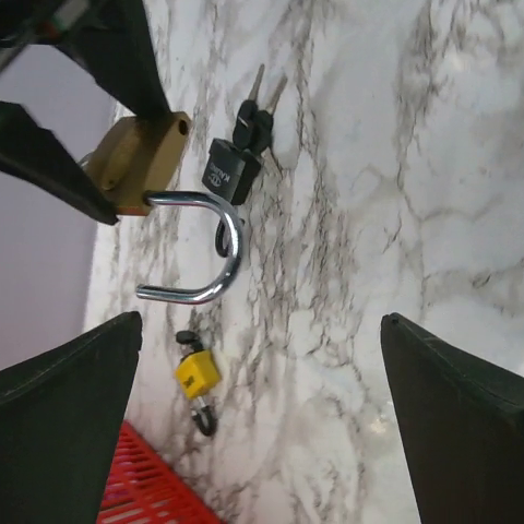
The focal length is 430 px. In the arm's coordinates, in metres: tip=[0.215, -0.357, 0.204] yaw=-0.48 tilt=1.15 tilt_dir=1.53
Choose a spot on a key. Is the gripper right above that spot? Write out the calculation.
Key: pixel (243, 133)
Going straight down, the gripper lands at: (462, 315)
Offset right in the picture ≈ -0.188 m
Offset up in the picture ≈ 0.170 m
Picture right, in the arm's axes = (cos(yaw), sin(yaw)) = (cos(-0.48), sin(-0.48)) = (0.887, -0.462)
Picture up, in the arm's axes = (-sin(yaw), cos(yaw)) = (0.462, 0.887)
Move = offset right · picture right + offset up · picture up = -0.188 · (0.887, -0.462) + 0.170 · (0.462, 0.887) = (-0.088, 0.238) m
New position = tip + move = (0.215, -0.357) + (-0.088, 0.238) = (0.127, -0.119) m
Length of the move = √((-0.088)² + 0.238²) = 0.254 m
Lined up (within 0.02 m)? 0.254 ≥ 0.02, so no
